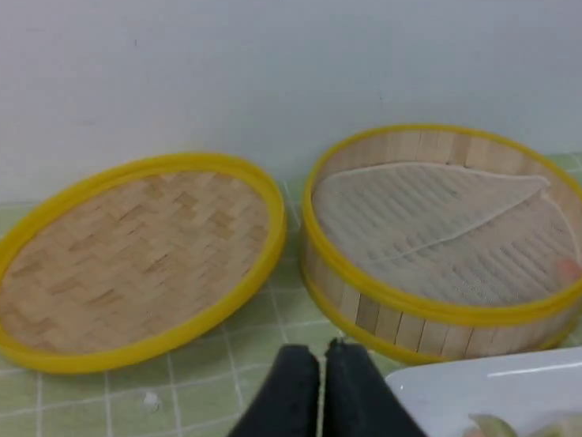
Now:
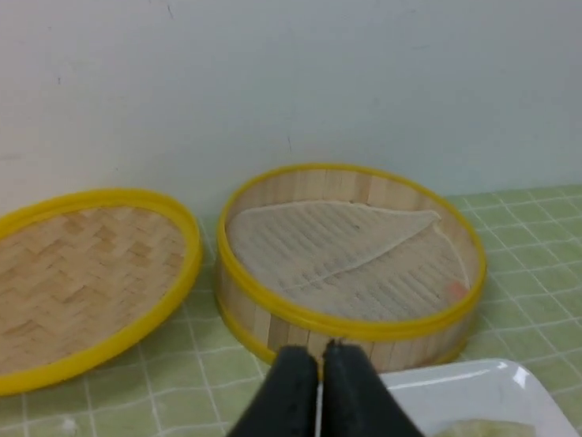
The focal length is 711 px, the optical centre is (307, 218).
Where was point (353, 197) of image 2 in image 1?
[450, 159]
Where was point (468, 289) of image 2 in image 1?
[581, 267]
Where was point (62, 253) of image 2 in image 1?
[143, 218]
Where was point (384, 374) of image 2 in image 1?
[480, 360]
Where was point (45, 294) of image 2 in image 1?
[126, 261]
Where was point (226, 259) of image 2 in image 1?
[311, 231]
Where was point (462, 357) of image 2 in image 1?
[571, 339]
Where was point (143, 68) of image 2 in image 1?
[224, 20]
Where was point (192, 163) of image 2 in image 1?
[276, 122]
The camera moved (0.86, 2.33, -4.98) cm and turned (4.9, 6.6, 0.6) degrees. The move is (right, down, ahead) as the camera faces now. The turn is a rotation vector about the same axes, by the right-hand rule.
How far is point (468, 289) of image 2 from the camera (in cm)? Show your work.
In image 1: (581, 267)
Lens distortion: small
With the camera's turn undone = (581, 267) rotated by (-4.9, -6.6, -0.6) degrees = (493, 323)
Disparity in y = 323 − 289 = 34 px
Pixels from centre = 323 − 218 = 105 px
Depth = (focal length × move down − pixels from centre × move ahead) ÷ disparity = (711 × 2.33 − 105 × (-4.98)) ÷ 34 = (1656.63 − (-522.9)) ÷ 34 = 2179.53 ÷ 34 = 64.1 cm
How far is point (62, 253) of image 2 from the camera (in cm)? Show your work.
In image 1: (143, 218)
Lens distortion: small
With the camera's turn undone = (143, 218) rotated by (-4.9, -6.6, -0.6) degrees = (53, 282)
Disparity in y = 282 − 253 = 29 px
Pixels from centre = 282 − 218 = 64 px
Depth = (focal length × move down − pixels from centre × move ahead) ÷ disparity = (711 × 2.33 − 64 × (-4.98)) ÷ 29 = (1656.63 − (-318.72)) ÷ 29 = 1975.35 ÷ 29 = 68.1 cm
